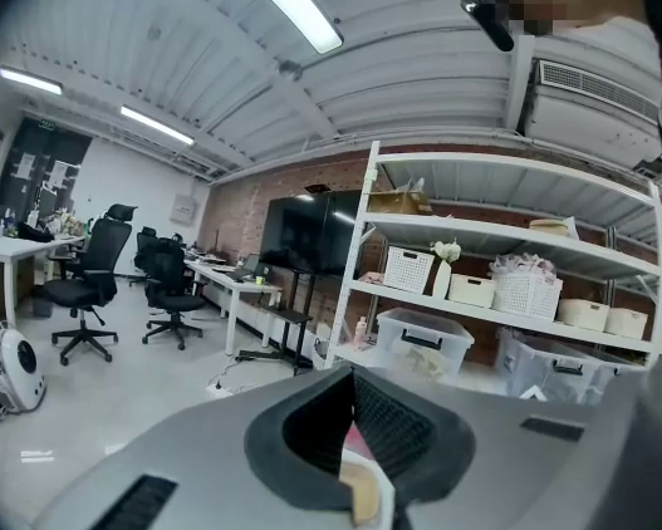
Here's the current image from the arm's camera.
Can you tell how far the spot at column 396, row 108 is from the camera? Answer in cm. It's roughly 167.0 cm from the lens.
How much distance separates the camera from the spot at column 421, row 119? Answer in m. 1.698 m from the camera.
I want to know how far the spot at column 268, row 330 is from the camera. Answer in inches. Maybe 82.5 in.
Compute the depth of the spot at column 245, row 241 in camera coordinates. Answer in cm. Roughly 287.8 cm from the viewpoint.
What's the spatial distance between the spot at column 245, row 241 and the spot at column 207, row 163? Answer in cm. About 219.9 cm apart.
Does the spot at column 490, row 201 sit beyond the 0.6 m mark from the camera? yes
